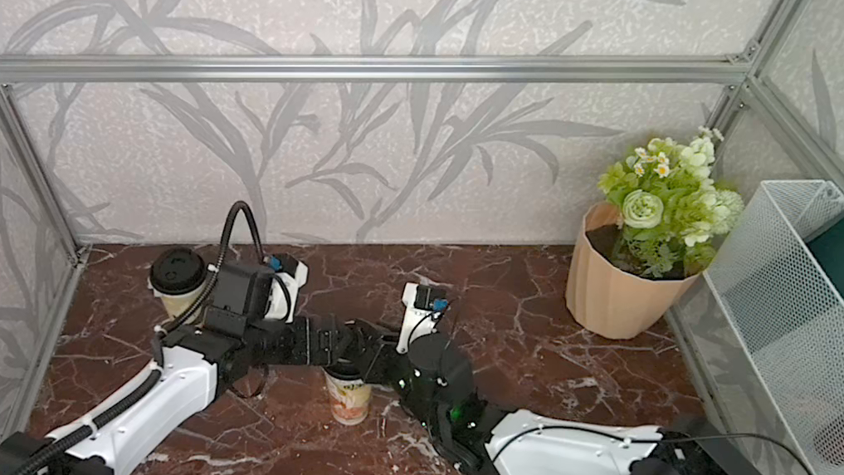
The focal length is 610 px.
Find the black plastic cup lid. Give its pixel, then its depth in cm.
(172, 271), 94.0 cm
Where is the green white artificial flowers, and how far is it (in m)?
(669, 200), 0.886 m
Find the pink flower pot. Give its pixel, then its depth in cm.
(615, 300), 99.4 cm
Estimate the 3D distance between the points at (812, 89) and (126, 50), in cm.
101.5
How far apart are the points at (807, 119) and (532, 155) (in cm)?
39.9
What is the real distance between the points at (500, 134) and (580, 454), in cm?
69.1
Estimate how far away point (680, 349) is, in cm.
110.6
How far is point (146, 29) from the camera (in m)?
0.93
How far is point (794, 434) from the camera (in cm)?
74.5
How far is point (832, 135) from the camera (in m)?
0.84
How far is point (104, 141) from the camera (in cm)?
108.5
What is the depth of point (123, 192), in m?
1.17
